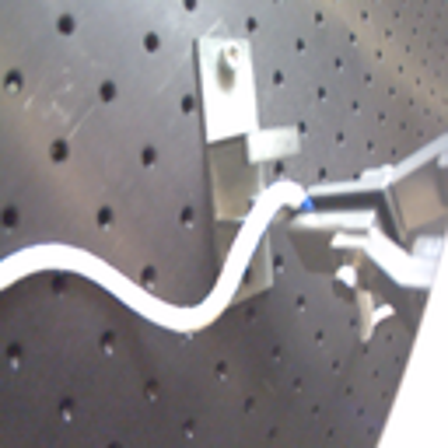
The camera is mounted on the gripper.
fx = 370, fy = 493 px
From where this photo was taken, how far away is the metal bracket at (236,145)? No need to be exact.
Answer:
About 137mm
